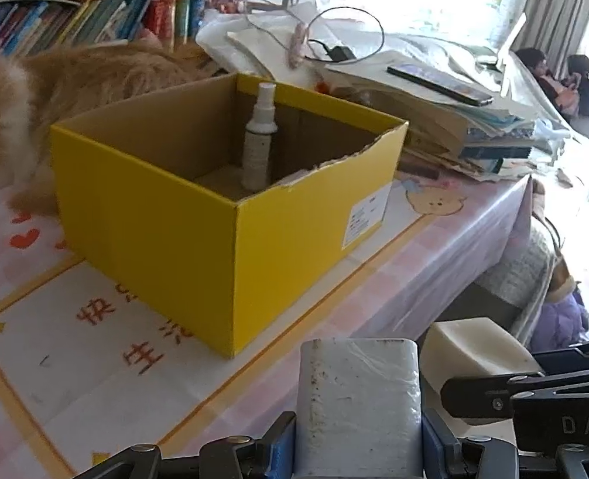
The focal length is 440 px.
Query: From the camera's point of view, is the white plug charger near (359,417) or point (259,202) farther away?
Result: Point (259,202)
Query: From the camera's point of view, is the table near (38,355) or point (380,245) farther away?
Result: Point (380,245)
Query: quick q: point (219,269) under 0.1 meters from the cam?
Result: No
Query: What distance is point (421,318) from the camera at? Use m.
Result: About 0.489 meters
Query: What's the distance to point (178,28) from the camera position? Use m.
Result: About 0.864 meters
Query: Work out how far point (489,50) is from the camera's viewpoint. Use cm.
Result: About 233.5 centimeters
